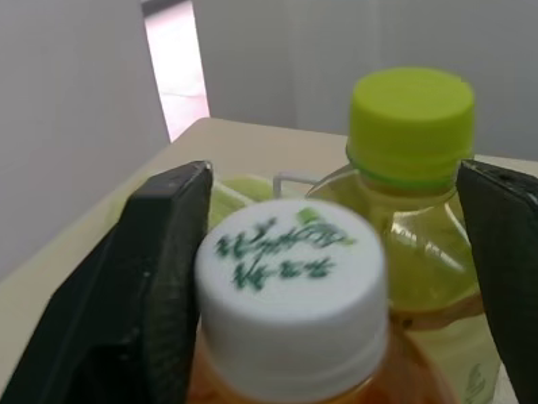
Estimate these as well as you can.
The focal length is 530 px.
### If the image were flipped left-to-right, on which side of the white cap at pixel (289, 270) would the green cap at pixel (412, 112) be, right or left?
A) left
B) right
A

### An instruction says 'move ___ from the green cap at pixel (412, 112) to reach the white cap at pixel (289, 270)' in the camera's view. Which word would make it wrong, left or right?
A) right
B) left
A

